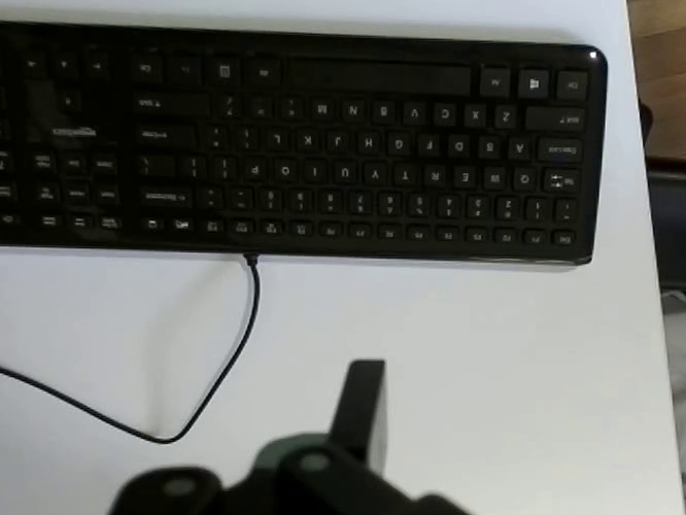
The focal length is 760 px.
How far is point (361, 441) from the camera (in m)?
0.126
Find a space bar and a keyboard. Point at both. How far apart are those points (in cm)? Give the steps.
Space bar: at (315, 73), depth ≈ 46.1 cm
Keyboard: at (77, 135), depth ≈ 47.1 cm
Gap across the image ≈ 15.4 cm
Depth gap = 47.1 − 46.1 = 1.0 cm
Distance = √(gap across the image² + depth gap²) = √(15.4² + 1.0²) = 15.4 cm
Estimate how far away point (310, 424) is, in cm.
55.9
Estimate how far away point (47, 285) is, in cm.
52.2
